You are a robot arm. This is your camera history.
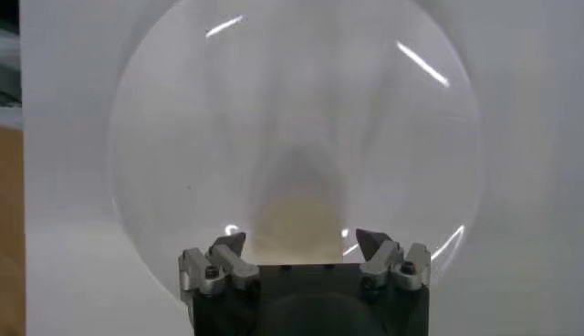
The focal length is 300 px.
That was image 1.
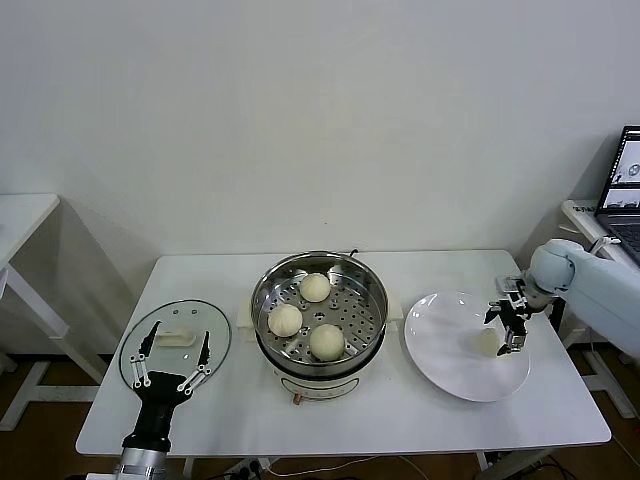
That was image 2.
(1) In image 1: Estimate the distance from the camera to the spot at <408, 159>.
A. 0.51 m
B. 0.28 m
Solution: B
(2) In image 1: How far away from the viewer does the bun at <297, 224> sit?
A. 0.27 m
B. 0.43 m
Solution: A
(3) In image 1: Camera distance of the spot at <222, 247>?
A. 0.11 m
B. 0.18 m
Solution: B
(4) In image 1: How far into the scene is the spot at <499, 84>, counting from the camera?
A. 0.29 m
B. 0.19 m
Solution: A
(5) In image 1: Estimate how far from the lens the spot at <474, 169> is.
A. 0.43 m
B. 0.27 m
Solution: B
